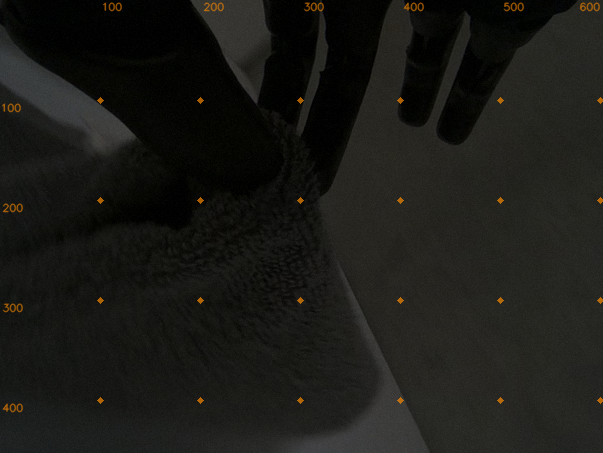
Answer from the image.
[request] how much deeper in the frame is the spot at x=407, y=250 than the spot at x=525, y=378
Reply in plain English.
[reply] The extra depth of the spot at x=407, y=250 over the spot at x=525, y=378 is 4.2 inches.
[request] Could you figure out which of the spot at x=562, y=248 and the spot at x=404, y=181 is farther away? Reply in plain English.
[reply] As for the spot at x=562, y=248 and the spot at x=404, y=181, the farther away is the spot at x=404, y=181.
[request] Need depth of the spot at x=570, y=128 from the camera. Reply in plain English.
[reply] Looking through the camera, the spot at x=570, y=128 is about 21.0 inches away.
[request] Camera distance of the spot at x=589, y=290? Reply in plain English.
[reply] The distance from the camera to the spot at x=589, y=290 is 19.5 inches.
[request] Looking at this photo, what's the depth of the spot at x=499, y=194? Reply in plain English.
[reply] The estimated depth of the spot at x=499, y=194 from the camera is 22.3 inches.
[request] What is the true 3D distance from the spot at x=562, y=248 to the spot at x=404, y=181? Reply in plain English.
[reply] A string stretched from the spot at x=562, y=248 to the spot at x=404, y=181 would measure 9.5 inches.
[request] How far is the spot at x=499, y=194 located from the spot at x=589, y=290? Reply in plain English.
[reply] The straight-line distance between the spot at x=499, y=194 and the spot at x=589, y=290 is 6.6 inches.
